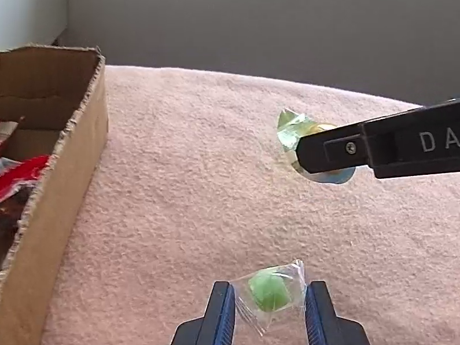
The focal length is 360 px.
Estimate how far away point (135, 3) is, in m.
0.596
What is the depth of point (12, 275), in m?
0.094
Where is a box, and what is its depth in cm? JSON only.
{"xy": [52, 88], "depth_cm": 20.1}
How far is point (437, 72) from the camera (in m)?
0.779
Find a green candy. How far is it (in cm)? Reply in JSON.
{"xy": [268, 289], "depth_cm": 15.6}
